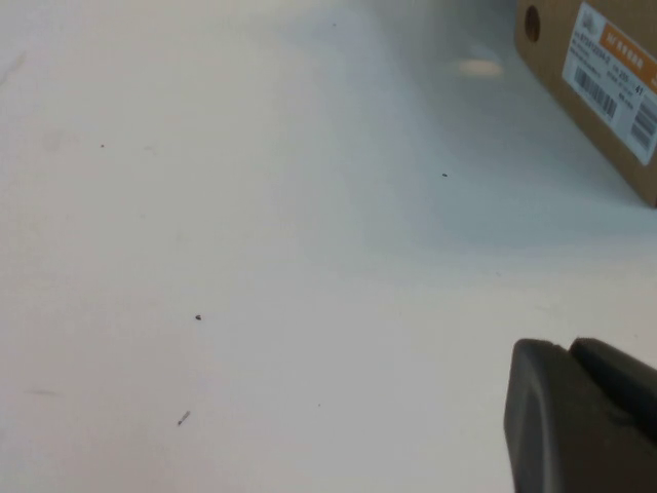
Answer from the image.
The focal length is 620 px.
Prompt: Is pixel (105, 146) more in the foreground than pixel (605, 244)?
Response: no

Prompt: How far is pixel (331, 201) away from pixel (605, 244)? Answer in millimetres.
Response: Straight line: 142 mm.

Prompt: how far apart pixel (371, 61) and pixel (250, 273)
Answer in millimetres.
Response: Roughly 238 mm in a straight line.

Prompt: Can you see whether pixel (359, 371) or pixel (371, 61) is farther from the camera?
Response: That would be pixel (371, 61).

Prompt: Can you tell me whether pixel (250, 273) or pixel (56, 366) is closer to the camera?
Response: Pixel (56, 366) is in front.

Prompt: Pixel (331, 201) is how far from the camera? Answer in millimetres.
Response: About 339 mm.

Prompt: Can you estimate how far pixel (359, 371) is from pixel (56, 366)? Answer in millimetres.
Response: Looks like 124 mm.

